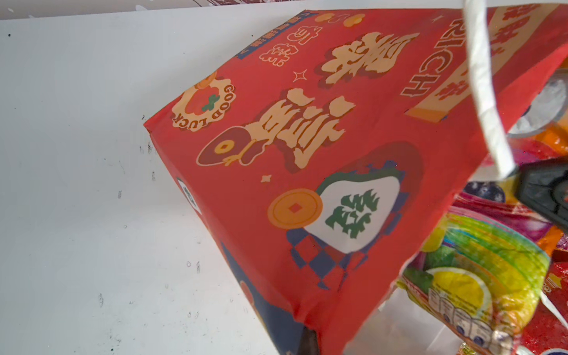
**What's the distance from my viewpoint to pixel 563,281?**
248 mm, roughly.

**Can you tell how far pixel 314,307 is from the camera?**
Roughly 91 mm from the viewpoint.

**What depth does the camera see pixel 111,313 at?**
It's roughly 295 mm from the lens.

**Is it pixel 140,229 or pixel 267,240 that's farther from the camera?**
That's pixel 140,229.

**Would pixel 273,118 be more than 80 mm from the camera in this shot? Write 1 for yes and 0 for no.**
1

